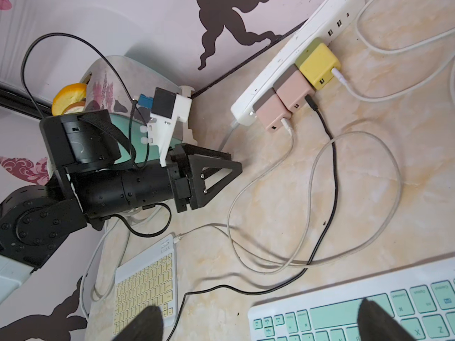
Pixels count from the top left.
1. Seen from the wrist camera, should the robot steer its gripper left or right to approach the yellow charger?
right
2. If a wipe transition reveals the image starting from the left edge, is the gripper revealed after or before the yellow charger?
before
3. Which way should the camera pan to push the mint-keyed wireless keyboard at (441, 298) further from the centre of the view, right or left?
left
